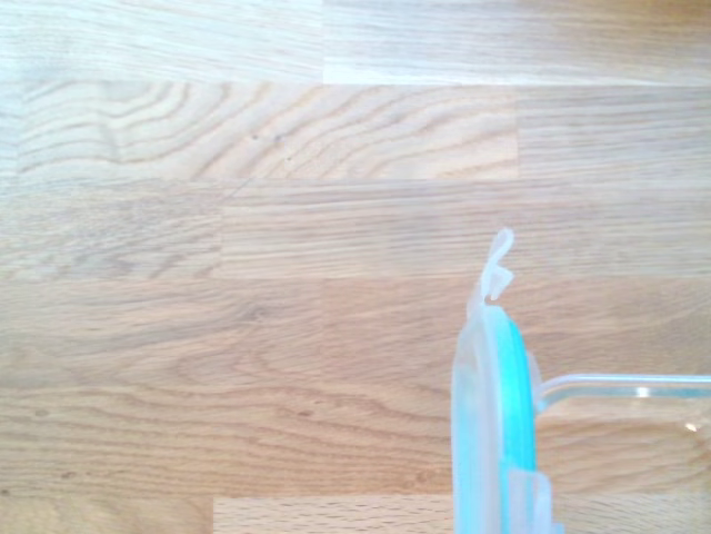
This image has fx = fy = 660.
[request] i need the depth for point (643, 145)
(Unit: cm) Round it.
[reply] 34
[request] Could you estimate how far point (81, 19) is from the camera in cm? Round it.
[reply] 34
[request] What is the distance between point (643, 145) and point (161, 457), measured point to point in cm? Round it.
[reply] 28
